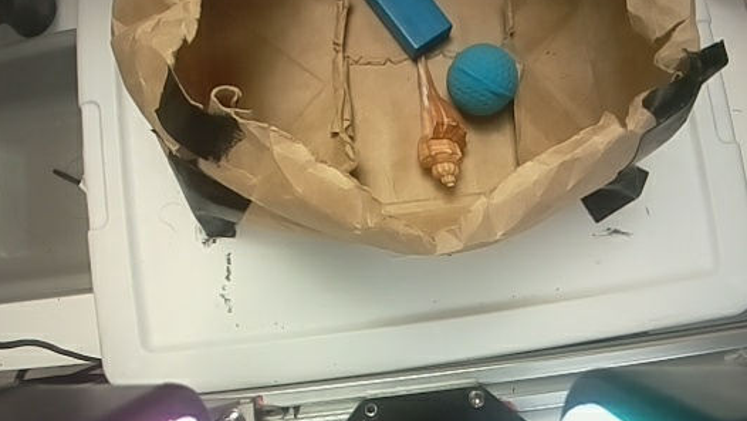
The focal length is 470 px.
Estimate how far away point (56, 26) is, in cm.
31.2
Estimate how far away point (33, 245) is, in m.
0.344
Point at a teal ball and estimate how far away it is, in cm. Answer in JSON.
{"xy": [483, 80], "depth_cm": 25.5}
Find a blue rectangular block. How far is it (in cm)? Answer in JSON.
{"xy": [404, 3], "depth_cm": 28.1}
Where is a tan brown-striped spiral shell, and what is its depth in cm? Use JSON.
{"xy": [439, 142], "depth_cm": 26.3}
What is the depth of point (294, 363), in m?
0.281
